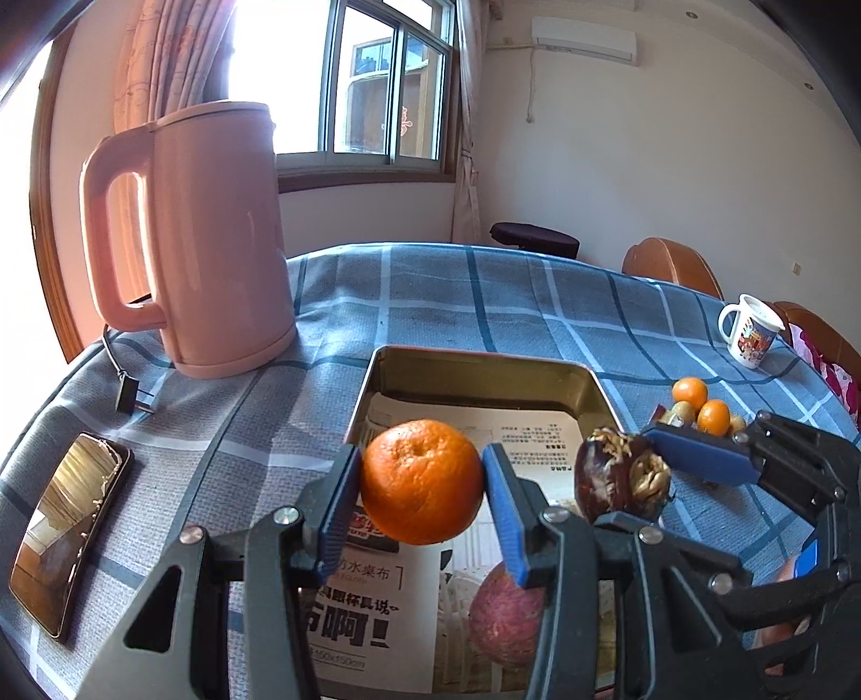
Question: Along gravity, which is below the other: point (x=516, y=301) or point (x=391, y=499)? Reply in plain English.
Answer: Point (x=516, y=301) is lower.

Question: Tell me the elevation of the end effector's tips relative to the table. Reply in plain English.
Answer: The drop is 5.0 cm.

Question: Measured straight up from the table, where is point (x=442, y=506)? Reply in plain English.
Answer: It's 6.2 cm up.

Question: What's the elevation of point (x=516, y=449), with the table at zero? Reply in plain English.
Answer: Its height is 0.0 cm.

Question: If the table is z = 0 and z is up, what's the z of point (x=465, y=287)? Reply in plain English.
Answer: Its height is 2.8 cm.

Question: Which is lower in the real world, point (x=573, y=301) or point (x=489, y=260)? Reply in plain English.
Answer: Point (x=573, y=301) is lower.

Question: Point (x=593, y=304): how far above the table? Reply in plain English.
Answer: Its height is 2.3 cm.

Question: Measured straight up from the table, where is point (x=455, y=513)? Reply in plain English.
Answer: Its height is 5.9 cm.

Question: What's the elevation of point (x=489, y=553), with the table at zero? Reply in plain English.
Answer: Its height is 0.0 cm.

